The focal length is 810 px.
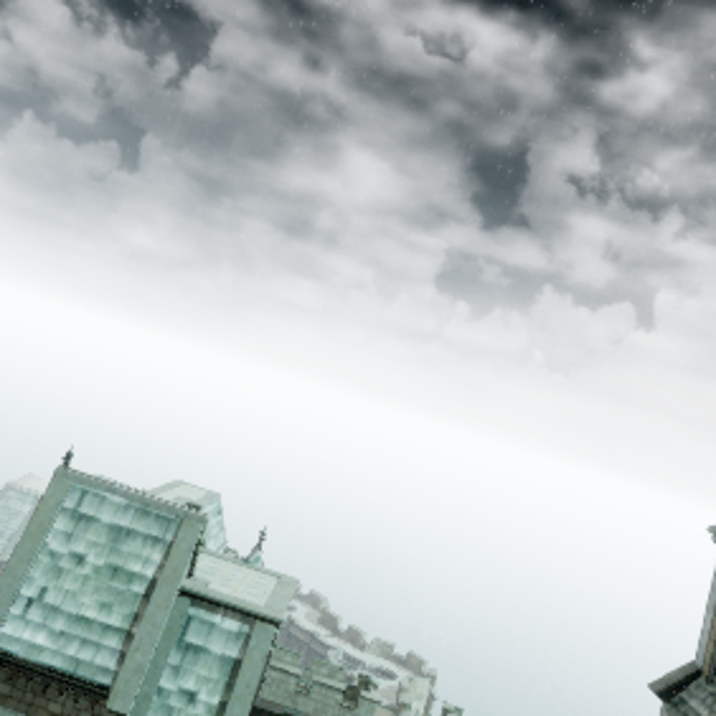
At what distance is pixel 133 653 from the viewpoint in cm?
2697

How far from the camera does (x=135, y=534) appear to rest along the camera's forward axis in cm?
2871

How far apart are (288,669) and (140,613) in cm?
2600

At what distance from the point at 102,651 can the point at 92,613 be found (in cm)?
122

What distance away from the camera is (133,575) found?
2819cm

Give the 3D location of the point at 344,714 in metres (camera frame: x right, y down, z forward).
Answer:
(-0.78, 20.58, 51.14)

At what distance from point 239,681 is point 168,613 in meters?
3.28

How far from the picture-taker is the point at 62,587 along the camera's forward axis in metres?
27.8

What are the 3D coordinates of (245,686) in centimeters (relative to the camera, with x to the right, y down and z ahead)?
(-366, 1050, 2826)

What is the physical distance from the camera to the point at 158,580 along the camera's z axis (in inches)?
1105

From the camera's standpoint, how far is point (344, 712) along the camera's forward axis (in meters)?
51.2

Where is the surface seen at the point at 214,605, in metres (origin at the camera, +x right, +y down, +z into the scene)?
(-4.89, 8.26, 29.31)

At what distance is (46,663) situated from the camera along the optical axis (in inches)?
1048

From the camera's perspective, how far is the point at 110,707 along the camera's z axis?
26.2 metres

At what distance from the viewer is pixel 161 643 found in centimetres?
2855
